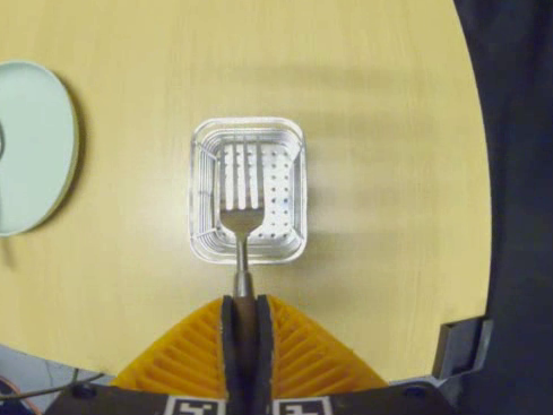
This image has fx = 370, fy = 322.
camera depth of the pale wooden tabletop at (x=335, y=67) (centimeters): 33.5
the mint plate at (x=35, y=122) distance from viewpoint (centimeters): 31.7
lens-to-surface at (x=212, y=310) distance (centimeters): 13.6
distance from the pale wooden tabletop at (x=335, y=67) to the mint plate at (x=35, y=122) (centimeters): 32.5
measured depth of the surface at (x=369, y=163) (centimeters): 33.3
